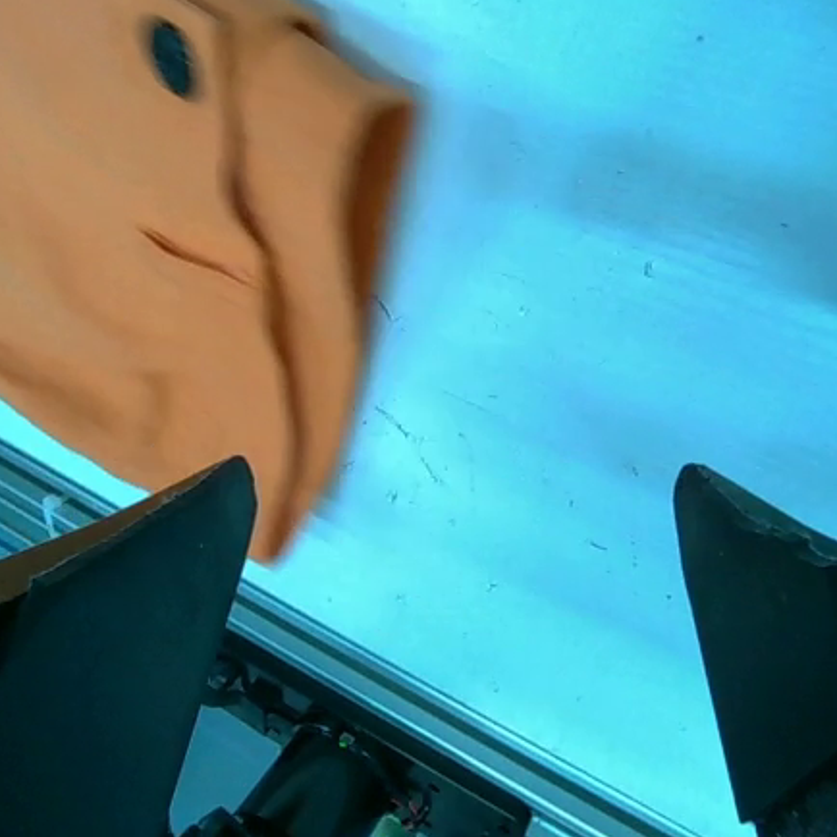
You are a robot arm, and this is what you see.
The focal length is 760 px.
Determine whether the black button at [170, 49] lies to the right or left of the gripper in image coordinates.
=> left
As seen in the frame, should the black button be carried up or down to reach the orange cloth at [132, 236]?
=> down
Is the hand placed to the right of the orange cloth at [132, 236]? (Y/N)
=> Y
